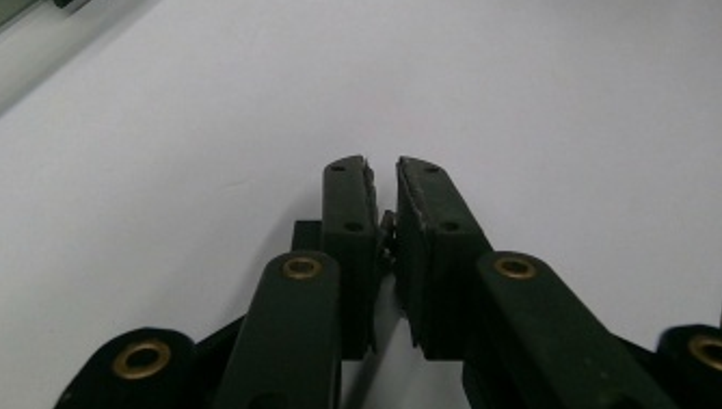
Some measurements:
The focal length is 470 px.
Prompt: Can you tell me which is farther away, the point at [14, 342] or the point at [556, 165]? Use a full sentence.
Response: Between the point at [556, 165] and the point at [14, 342], the one that lies farther from the camera is the point at [556, 165].

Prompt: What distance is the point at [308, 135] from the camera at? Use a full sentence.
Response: The point at [308, 135] has a depth from the camera of 4.8 inches.

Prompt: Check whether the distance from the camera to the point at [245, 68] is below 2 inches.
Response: Nope

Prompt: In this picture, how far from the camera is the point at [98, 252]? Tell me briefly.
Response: The depth of the point at [98, 252] is 4.0 inches.

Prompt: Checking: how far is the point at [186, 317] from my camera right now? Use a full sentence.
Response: From the lens, the point at [186, 317] is about 3.9 inches away.

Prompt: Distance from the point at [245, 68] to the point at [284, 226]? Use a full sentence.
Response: The direct distance between the point at [284, 226] and the point at [245, 68] works out to 2.0 inches.

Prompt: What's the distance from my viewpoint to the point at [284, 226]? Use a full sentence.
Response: The point at [284, 226] has a depth from the camera of 4.4 inches.

